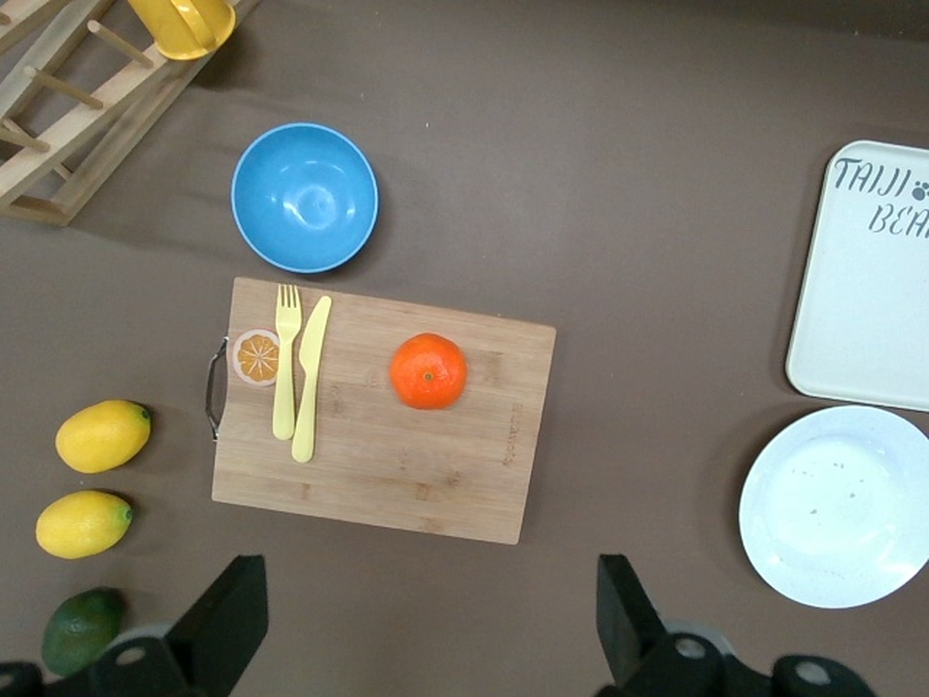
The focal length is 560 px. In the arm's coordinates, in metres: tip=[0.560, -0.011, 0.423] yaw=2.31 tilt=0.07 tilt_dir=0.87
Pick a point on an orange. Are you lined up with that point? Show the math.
Orange: at (427, 366)
Spot straight below the gripper: (454, 359)
Error right in the picture ≈ -0.025 m
Error up in the picture ≈ -0.004 m
Picture right, in the arm's axes = (cos(yaw), sin(yaw)) = (cos(2.31), sin(2.31)) = (-0.674, 0.739)
Picture up, in the arm's axes = (-sin(yaw), cos(yaw)) = (-0.739, -0.674)
Move = error right × picture right + error up × picture up = -0.025 × (-0.674, 0.739) + (-0.004) × (-0.739, -0.674) = (0.020, -0.016) m
Goal = tip + move = (0.560, -0.011) + (0.020, -0.016) = (0.580, -0.027) m
Length of the move = √(0.020² + (-0.016)²) = 0.026 m
Lined up (within 0.02 m)? 0.026 ≥ 0.02, so no
